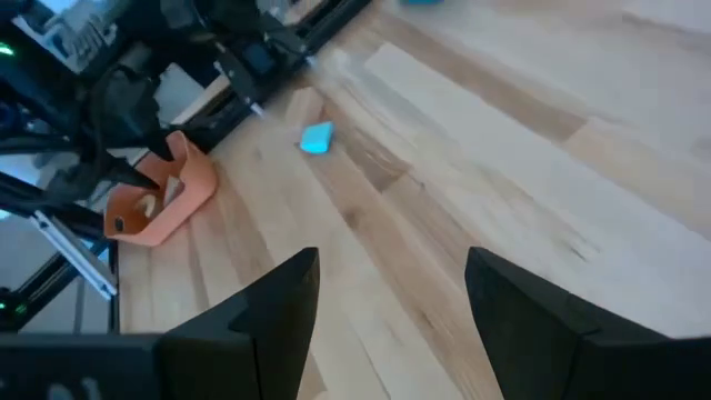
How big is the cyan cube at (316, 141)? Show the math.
Real size ≈ 3.7 cm
Endpoints: (316, 123), (316, 153)
Apparent size = 153 - 123 = 30 px
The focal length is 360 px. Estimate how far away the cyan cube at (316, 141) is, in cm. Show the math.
Distance = focal length · real size / apparent size = 360 · 3.7 / 30 = 44.4 cm
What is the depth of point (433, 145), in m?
0.347
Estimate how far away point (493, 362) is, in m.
0.089
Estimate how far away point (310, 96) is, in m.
0.444
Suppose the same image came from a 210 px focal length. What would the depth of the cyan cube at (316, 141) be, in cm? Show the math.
Distance = focal length · real size / apparent size = 210 · 3.7 / 30 = 25.9 cm
